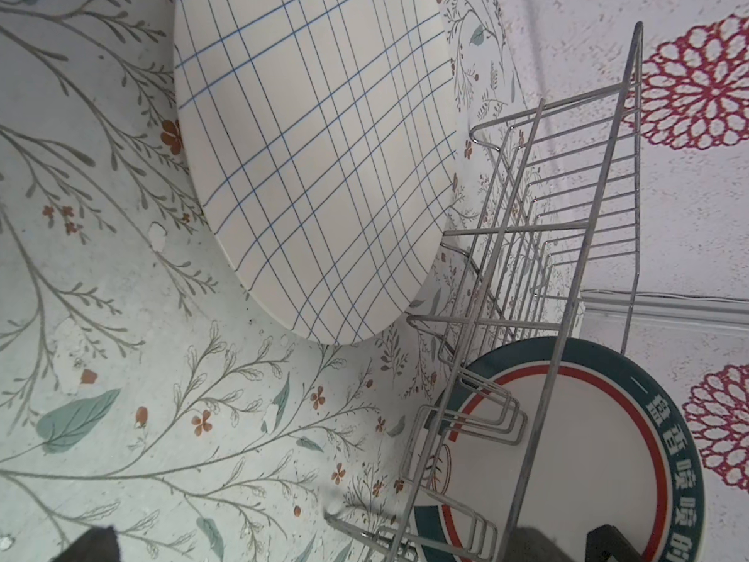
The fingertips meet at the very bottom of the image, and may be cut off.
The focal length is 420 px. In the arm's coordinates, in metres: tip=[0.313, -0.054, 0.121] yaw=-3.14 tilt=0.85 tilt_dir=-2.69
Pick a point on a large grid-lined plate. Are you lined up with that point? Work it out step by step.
Large grid-lined plate: pixel (312, 50)
Where the gripper would land if it went straight down: (101, 413)
Offset right in the image ≈ 0.119 m
Offset up in the image ≈ 0.167 m
Image right, in the arm's axes = (cos(yaw), sin(yaw)) = (cos(-3.14), sin(-3.14)) = (-1.000, -0.002)
Image up, in the arm's axes = (-sin(yaw), cos(yaw)) = (0.002, -1.000)
Move = offset right * image right + offset up * image up = 0.119 * (-1.000, -0.002) + 0.167 * (0.002, -1.000) = (-0.119, -0.167) m
Target = tip + move = (0.313, -0.054) + (-0.119, -0.167) = (0.194, -0.221) m
Distance to move = sqrt((-0.119)^2 + (-0.167)^2) = 0.205 m
Lined up (within 0.02 m)? 0.205 >= 0.02, so no
